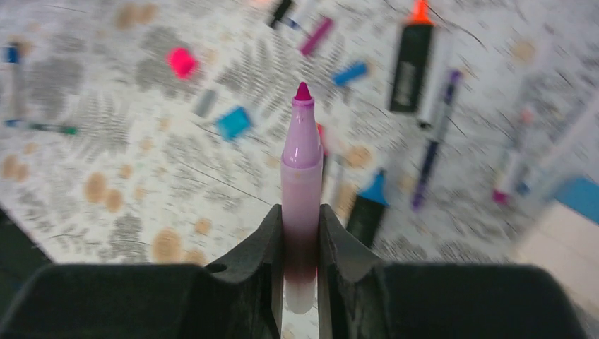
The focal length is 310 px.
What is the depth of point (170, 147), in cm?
35.0
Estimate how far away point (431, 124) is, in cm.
24.1
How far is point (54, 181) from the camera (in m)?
0.423
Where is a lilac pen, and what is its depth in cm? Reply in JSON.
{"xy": [302, 150], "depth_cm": 10.0}
